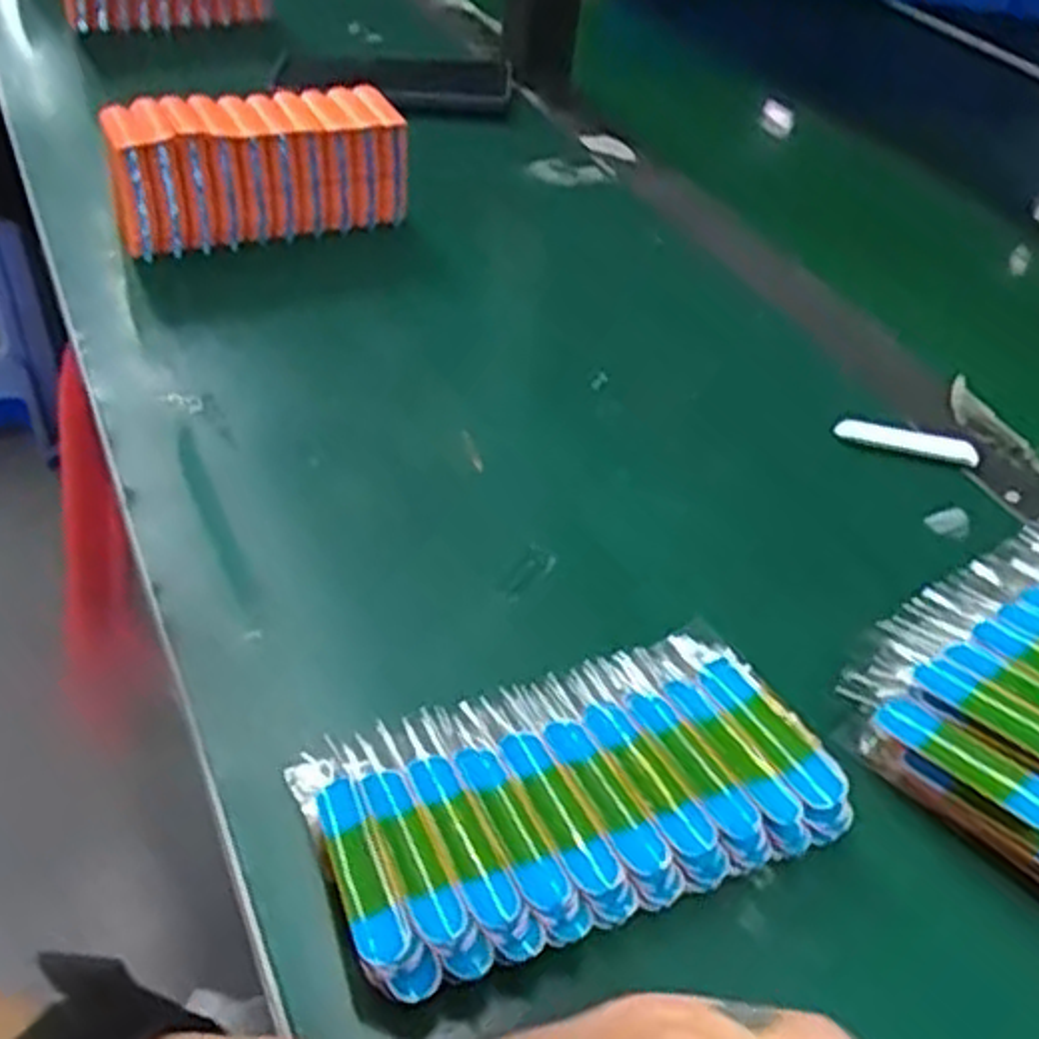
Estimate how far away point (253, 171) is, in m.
0.589
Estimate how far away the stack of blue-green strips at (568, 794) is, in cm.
35.7
